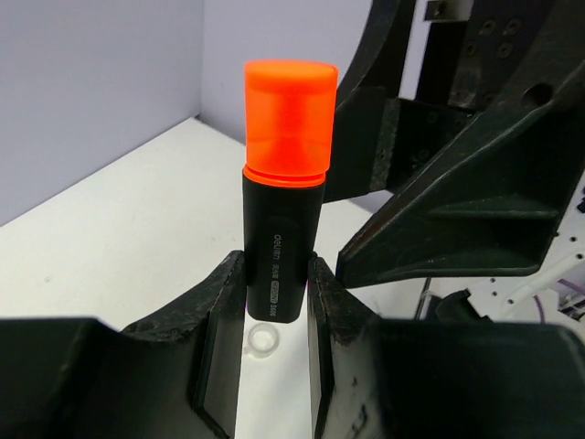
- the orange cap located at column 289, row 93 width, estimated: 2.6 cm
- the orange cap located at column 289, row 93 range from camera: 9.7 cm
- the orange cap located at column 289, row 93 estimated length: 3.7 cm
